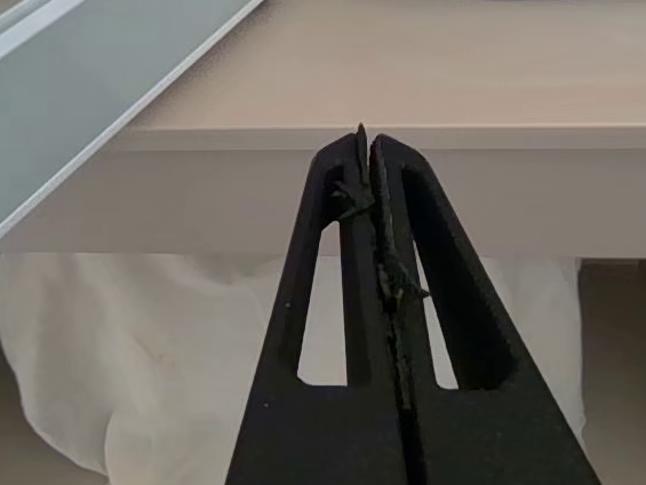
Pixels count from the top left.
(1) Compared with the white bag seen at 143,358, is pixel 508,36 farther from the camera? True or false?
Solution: false
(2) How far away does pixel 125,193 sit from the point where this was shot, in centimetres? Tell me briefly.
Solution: Pixel 125,193 lies at roughly 40.1 cm from the camera.
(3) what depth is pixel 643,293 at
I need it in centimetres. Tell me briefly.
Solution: In this image, the depth of pixel 643,293 is roughly 88.4 cm.
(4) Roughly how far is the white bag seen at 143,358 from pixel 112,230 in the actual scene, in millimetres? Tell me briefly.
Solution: From the white bag seen at 143,358 to pixel 112,230 it is 271 mm.
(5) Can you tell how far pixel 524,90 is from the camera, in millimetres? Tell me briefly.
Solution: Pixel 524,90 is at a depth of 374 mm.
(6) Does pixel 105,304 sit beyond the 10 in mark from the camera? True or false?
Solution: true
